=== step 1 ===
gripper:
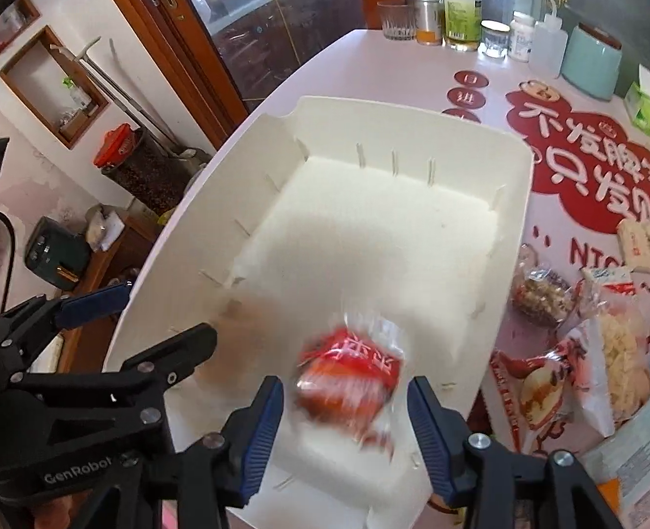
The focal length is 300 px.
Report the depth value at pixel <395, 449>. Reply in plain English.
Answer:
I'd estimate 187 mm.
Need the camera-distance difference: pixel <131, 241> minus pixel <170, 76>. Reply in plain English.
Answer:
About 216 mm further away.
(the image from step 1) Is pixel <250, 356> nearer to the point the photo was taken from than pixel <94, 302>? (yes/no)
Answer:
No.
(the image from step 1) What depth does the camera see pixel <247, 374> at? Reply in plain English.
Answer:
243 mm.
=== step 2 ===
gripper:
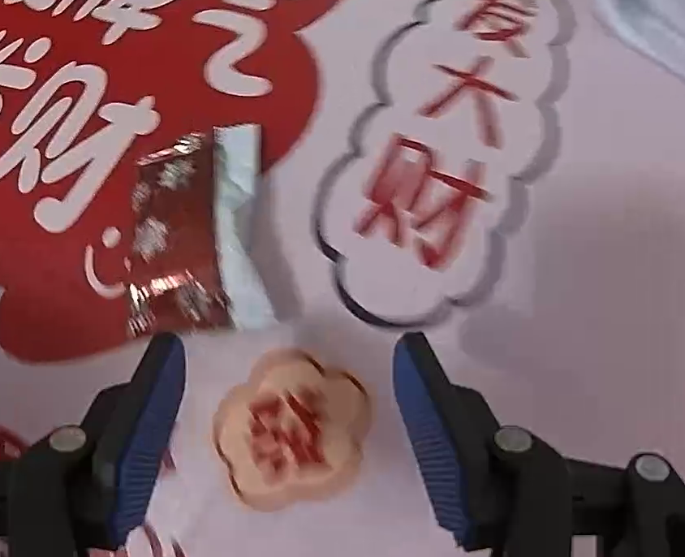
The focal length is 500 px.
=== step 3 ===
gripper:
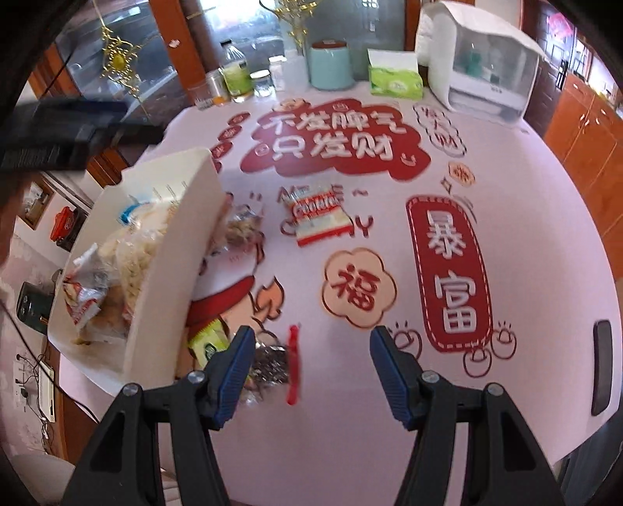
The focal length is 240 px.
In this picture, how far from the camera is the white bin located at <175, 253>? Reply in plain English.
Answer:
Around 224 mm.
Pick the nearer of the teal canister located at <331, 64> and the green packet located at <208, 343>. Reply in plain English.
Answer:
That's the green packet.
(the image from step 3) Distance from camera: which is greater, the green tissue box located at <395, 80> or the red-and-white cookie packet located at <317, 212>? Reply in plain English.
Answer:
The green tissue box sits farther back.
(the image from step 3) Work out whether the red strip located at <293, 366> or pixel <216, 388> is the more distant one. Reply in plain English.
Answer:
The red strip located at <293, 366> is the farther one.
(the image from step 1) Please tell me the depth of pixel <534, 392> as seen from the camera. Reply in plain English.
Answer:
Somewhere near 137 mm.
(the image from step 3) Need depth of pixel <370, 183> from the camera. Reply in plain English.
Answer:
Looks like 314 mm.
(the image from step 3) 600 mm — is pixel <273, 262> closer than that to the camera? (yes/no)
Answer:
Yes.
